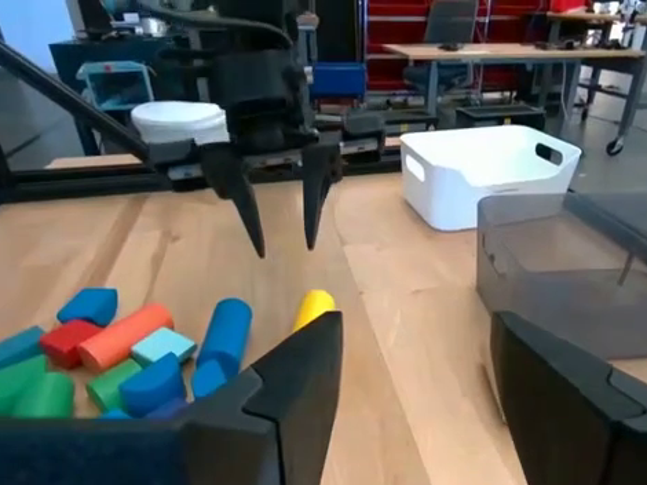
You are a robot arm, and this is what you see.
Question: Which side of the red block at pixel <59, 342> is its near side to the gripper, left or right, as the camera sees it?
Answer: Right.

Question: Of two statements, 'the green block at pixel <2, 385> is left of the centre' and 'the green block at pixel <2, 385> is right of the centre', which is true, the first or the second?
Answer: The first.

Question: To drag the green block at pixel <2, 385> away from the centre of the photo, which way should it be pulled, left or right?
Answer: Left.

